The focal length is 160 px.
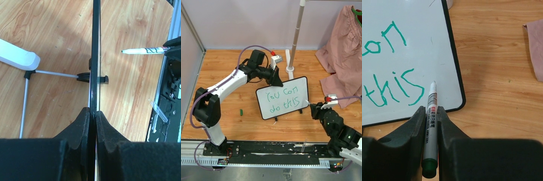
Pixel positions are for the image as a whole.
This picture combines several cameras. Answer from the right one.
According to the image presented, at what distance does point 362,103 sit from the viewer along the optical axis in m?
0.264

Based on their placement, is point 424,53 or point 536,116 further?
point 536,116

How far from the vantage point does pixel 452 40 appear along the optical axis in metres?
0.214

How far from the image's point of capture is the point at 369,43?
0.211 metres

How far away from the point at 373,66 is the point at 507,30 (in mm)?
291

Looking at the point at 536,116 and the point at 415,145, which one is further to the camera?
the point at 536,116

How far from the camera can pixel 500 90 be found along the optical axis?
31.0cm

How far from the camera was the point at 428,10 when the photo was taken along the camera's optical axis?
19.3cm

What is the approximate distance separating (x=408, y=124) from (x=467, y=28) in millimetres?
339

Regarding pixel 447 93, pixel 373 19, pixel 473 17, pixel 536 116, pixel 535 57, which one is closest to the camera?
pixel 373 19

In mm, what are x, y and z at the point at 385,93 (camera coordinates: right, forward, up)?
(-110, 255, -5)

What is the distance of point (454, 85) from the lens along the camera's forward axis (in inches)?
9.89

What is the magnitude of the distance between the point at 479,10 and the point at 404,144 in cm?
41.5

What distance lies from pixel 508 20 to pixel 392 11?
0.280m

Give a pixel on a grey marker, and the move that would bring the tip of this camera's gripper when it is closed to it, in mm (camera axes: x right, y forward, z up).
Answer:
(430, 124), offset (2, -29, -7)

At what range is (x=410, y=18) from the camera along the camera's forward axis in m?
0.196

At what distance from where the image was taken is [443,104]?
0.271 m

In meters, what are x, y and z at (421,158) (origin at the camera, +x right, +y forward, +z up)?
(-0.019, 0.096, -0.041)
